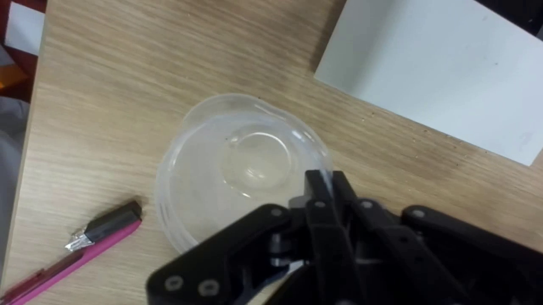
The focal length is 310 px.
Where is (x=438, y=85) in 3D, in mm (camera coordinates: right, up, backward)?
(107, 44, -200)

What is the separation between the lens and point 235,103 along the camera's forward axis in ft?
0.76

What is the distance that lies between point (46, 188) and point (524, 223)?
47.5cm

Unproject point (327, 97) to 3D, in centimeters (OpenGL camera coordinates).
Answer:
(4.5, 4.6, -25.1)

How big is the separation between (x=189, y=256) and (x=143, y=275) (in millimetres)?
219

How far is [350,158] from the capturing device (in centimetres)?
27.8

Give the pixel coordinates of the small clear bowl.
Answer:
[242,169]

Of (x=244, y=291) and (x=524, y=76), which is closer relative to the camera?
(x=244, y=291)

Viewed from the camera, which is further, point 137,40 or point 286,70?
point 286,70

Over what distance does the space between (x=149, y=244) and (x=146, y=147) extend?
90 mm

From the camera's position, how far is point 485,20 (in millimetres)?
188

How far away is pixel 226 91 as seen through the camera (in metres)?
0.23

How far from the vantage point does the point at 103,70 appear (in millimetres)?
211

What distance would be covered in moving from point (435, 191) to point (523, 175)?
10.1 cm

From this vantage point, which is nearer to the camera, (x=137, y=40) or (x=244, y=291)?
(x=244, y=291)

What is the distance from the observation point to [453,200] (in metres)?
0.32

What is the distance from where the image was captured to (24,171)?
0.737 feet

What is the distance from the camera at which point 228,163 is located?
238mm
